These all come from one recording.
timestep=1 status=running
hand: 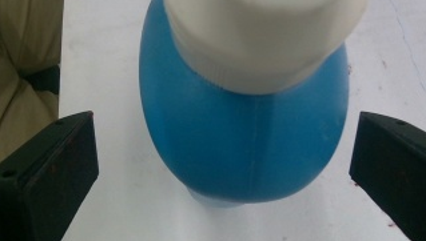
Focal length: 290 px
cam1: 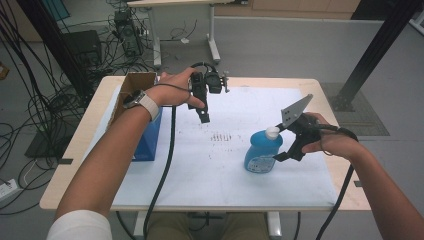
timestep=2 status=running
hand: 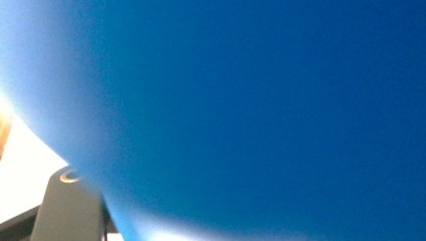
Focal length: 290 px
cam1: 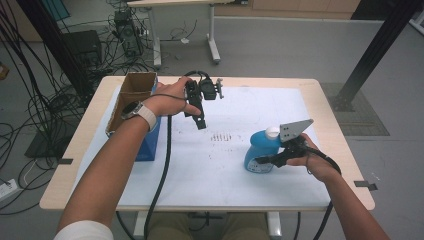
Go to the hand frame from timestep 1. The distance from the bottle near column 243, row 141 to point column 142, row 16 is 23.2 cm.
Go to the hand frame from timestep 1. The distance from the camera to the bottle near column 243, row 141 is 6.1 cm.
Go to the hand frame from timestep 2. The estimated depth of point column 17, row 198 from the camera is 16.4 cm.
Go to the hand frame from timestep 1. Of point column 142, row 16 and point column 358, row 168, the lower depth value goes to point column 358, row 168.
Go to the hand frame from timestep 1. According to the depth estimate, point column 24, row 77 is 41.4 cm from the camera.
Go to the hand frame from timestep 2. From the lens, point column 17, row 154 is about 18.1 cm away.
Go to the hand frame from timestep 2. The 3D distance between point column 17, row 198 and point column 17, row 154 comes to 3.2 cm.
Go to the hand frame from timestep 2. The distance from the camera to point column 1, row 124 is 33.5 cm.
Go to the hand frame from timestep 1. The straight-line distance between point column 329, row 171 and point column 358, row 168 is 13.7 cm.
